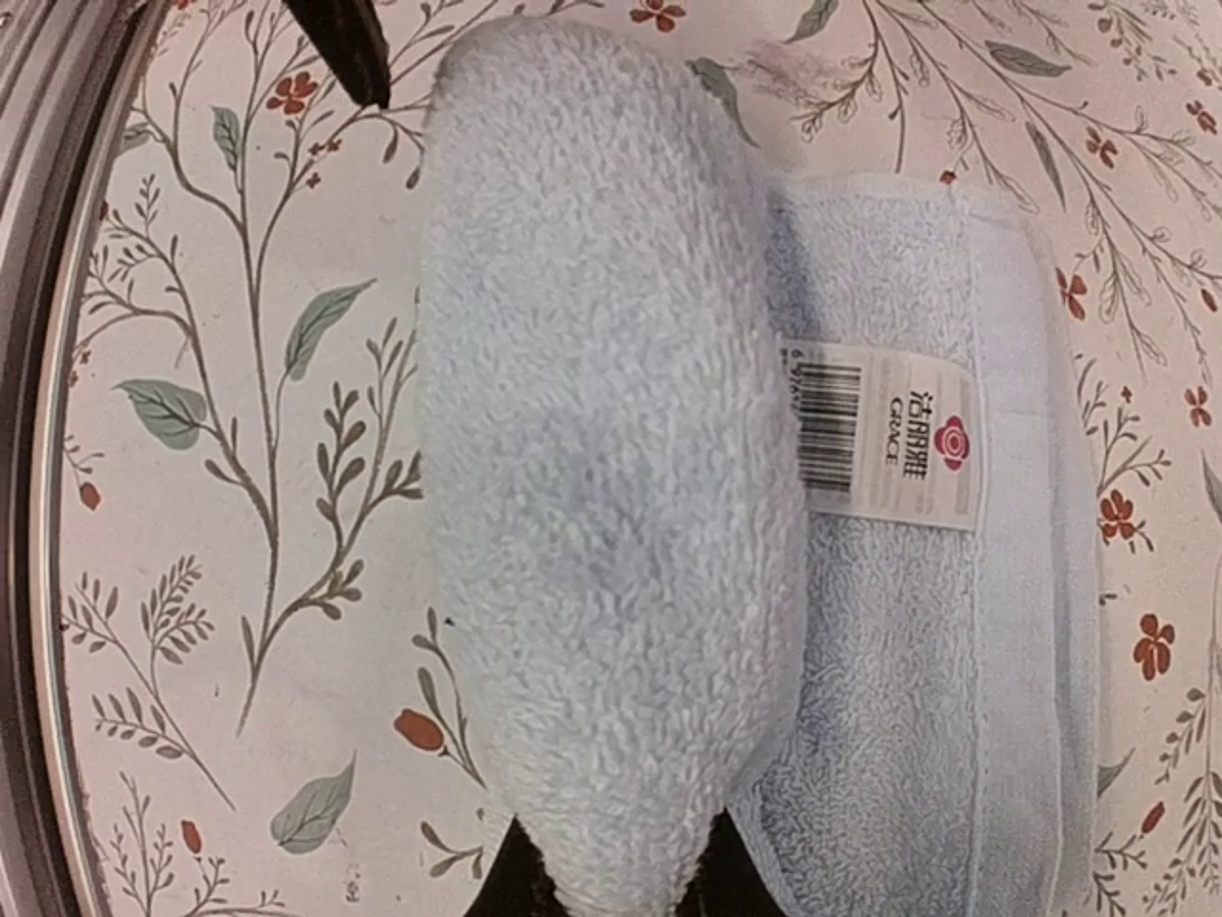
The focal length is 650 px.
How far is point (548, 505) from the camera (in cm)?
6.7
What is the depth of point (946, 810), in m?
0.106
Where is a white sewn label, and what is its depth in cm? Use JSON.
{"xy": [888, 419], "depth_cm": 12.3}
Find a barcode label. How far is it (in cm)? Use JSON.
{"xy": [829, 390], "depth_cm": 12.5}
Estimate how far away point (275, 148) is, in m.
0.145
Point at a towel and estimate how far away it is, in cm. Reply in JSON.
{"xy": [608, 430], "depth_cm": 6.8}
